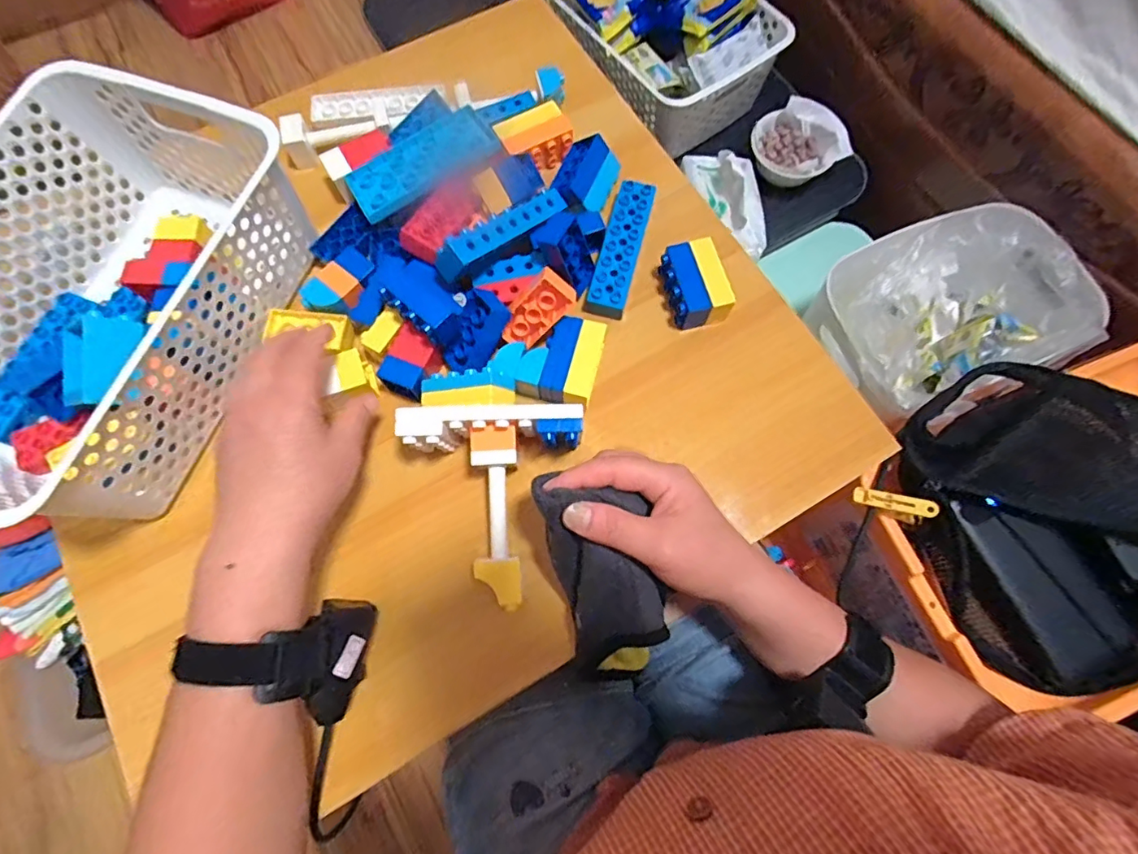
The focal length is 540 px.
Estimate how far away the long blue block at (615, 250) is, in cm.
46.6
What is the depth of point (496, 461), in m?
0.365
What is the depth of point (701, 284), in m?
0.430
